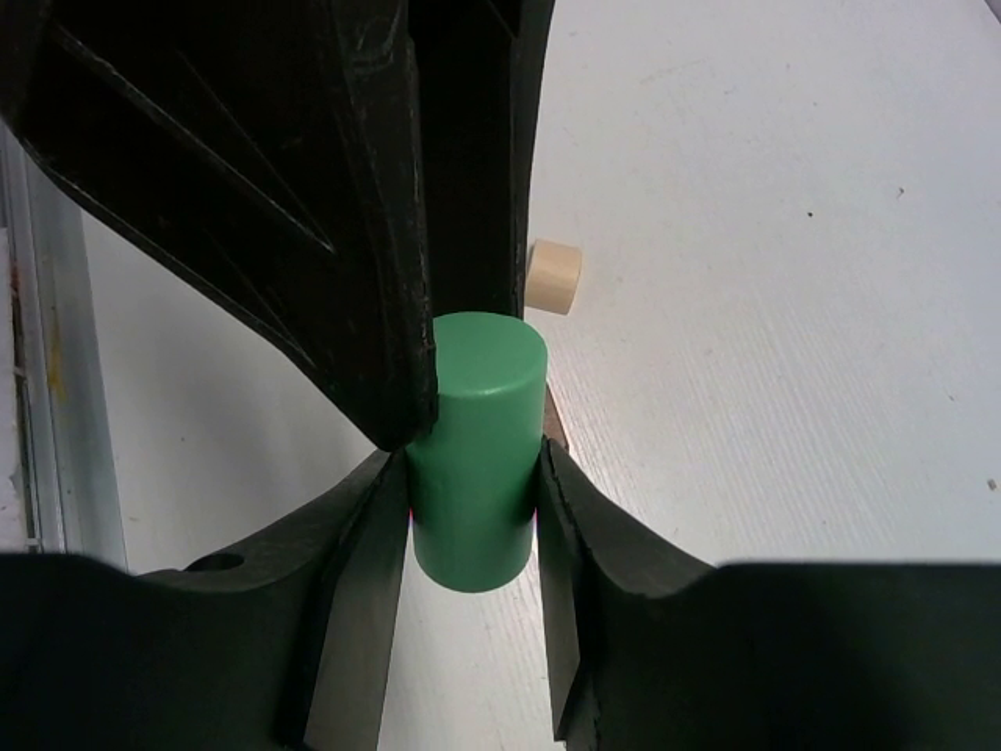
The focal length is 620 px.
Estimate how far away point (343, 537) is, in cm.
8.6
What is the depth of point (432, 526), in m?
0.135
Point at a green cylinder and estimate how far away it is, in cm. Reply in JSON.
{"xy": [474, 462], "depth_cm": 12.0}
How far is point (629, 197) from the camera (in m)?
0.405
